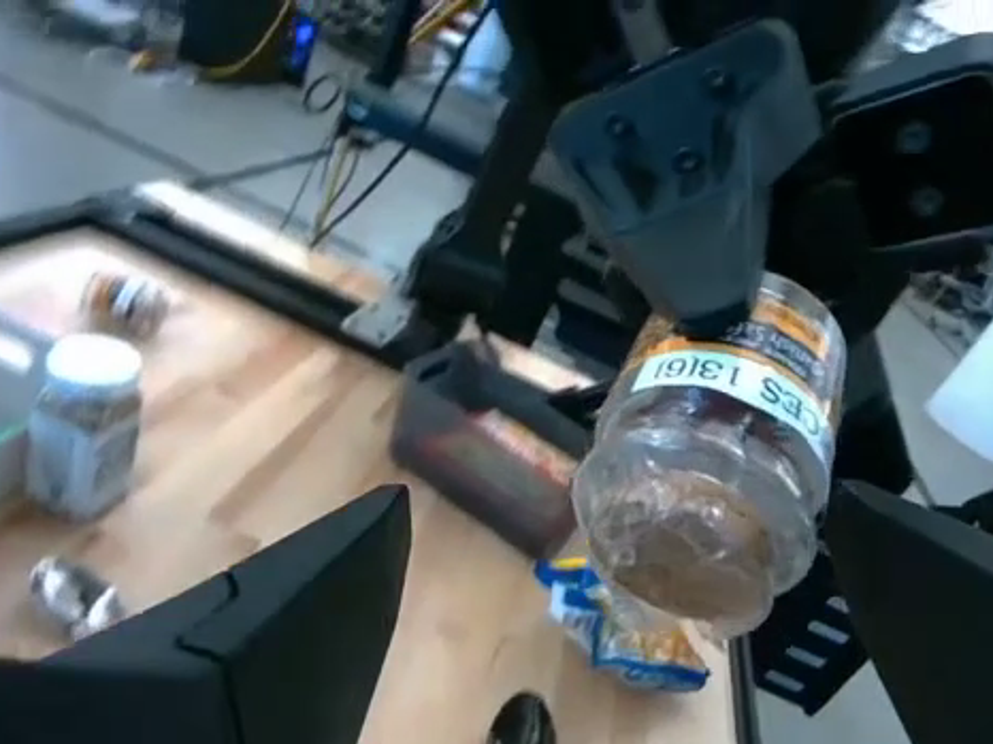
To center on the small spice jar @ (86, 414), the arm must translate left.
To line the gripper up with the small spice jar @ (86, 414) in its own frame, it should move 0.276 metres left and 0.088 metres down.
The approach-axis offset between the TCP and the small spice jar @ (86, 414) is 0.259 metres.
